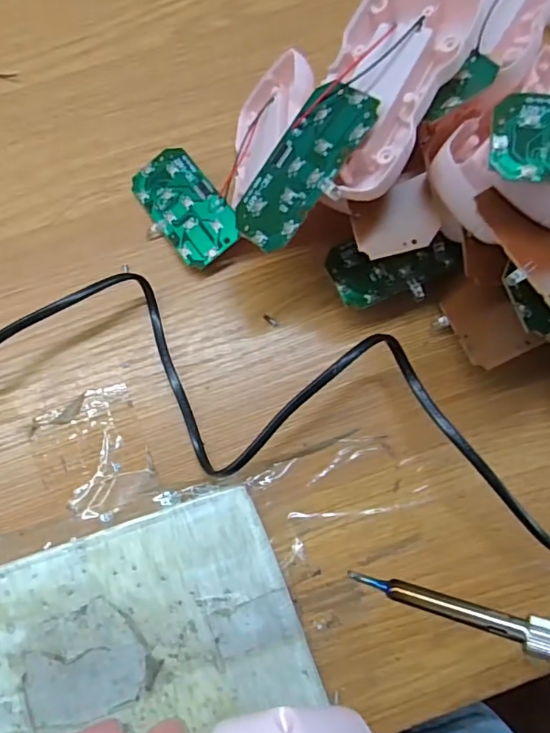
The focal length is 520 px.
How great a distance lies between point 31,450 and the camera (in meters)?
0.257

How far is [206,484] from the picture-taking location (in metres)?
0.264

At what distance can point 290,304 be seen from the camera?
0.304 meters

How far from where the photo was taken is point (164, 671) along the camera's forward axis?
227 mm

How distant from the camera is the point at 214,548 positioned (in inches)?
9.80

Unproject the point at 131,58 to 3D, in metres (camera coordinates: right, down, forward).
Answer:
(-0.091, -0.186, 0.339)

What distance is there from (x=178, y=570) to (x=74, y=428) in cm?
9.2

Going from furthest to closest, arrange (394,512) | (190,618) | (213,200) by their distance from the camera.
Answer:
(213,200), (394,512), (190,618)

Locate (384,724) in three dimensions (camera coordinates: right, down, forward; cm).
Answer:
(5.2, 17.3, 23.8)

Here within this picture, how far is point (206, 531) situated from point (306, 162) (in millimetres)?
180

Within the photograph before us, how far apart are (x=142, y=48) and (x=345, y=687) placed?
1.258 feet

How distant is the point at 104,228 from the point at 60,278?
0.128 feet

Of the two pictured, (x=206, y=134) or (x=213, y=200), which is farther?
(x=206, y=134)

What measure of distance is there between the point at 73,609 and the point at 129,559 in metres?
0.036

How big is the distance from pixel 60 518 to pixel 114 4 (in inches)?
12.64

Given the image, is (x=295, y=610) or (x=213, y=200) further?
(x=213, y=200)

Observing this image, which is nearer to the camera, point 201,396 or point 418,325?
point 201,396

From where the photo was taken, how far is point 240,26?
358 millimetres

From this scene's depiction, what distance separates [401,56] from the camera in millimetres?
249

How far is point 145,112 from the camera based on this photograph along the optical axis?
13.01 inches

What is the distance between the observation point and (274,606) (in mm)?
245

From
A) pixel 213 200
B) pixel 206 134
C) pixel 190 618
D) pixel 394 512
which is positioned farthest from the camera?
pixel 206 134

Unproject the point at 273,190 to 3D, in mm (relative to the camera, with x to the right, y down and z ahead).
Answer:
(-3, -80, 259)
